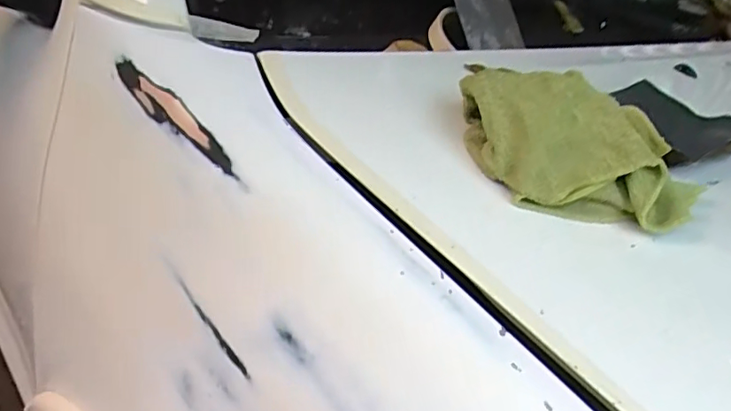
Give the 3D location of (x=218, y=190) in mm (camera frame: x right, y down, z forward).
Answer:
(-96, -10, 370)

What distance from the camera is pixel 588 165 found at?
1.073 feet

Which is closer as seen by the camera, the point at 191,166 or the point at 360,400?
the point at 360,400

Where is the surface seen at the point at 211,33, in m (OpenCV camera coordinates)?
(-0.132, -0.148, 0.486)

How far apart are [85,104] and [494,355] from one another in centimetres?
45.5

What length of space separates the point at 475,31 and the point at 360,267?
0.36 m

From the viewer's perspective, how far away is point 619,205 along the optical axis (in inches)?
13.15

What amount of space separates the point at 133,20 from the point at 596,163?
0.38 m

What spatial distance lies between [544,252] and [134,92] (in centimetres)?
32.1

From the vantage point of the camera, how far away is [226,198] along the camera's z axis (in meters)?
0.36

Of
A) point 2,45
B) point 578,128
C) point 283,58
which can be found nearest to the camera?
point 578,128

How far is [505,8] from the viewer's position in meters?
0.63

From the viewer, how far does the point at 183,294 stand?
0.37 m

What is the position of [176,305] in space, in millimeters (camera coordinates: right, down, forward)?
(-127, 67, 379)

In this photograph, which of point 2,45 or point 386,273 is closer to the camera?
point 386,273

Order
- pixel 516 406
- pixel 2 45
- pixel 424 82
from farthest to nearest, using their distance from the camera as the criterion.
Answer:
pixel 2 45 → pixel 424 82 → pixel 516 406

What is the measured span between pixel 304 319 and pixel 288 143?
0.12 m

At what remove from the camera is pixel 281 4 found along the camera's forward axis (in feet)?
1.79

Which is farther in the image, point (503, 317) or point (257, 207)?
point (257, 207)

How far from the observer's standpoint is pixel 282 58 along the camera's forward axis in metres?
0.44

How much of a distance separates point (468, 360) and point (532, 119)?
150mm

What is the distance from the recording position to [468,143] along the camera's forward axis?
0.38 m

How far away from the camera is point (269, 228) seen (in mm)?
344
